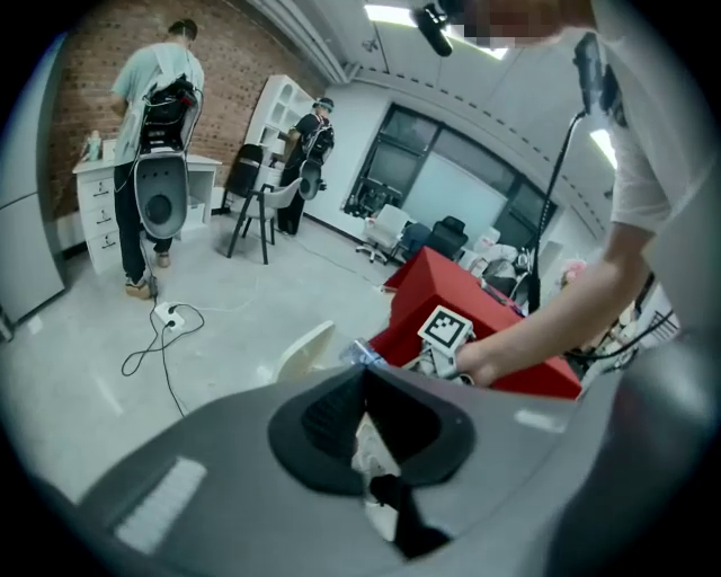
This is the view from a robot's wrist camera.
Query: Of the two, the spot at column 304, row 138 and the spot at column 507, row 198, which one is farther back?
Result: the spot at column 507, row 198
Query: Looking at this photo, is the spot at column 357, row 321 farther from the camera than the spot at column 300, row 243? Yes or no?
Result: no
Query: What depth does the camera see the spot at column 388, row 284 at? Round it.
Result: ~1.0 metres
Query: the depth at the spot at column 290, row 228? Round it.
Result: ~2.1 metres
